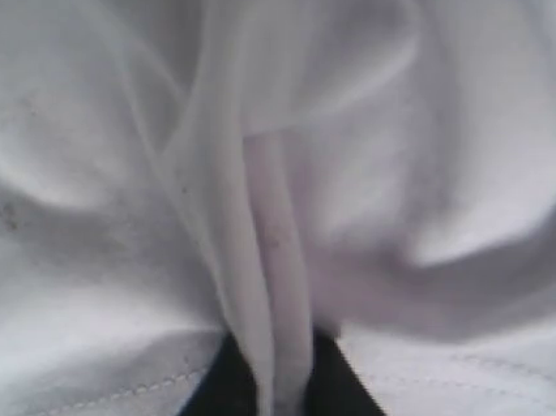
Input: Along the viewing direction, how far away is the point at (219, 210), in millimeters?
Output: 109
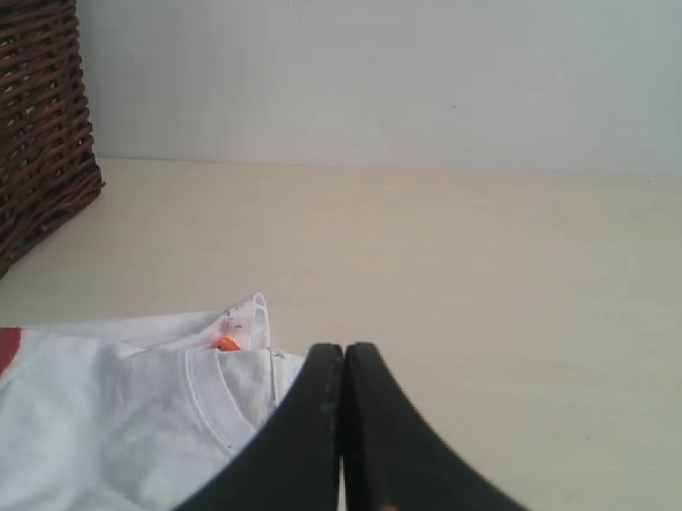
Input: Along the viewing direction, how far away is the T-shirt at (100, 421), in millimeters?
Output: 342
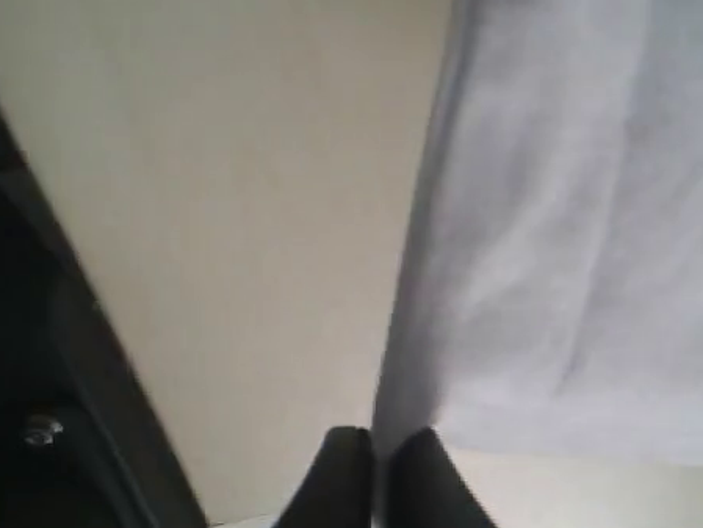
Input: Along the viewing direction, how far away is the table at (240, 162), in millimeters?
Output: 202
